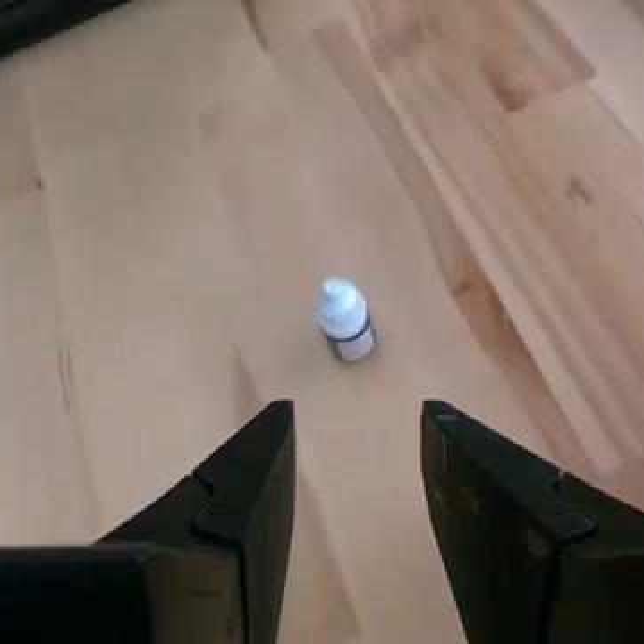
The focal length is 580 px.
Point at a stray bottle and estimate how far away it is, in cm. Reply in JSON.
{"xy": [344, 315], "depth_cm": 19.6}
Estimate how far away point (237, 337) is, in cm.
24.4
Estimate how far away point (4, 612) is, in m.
0.036
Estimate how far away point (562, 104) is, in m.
0.256
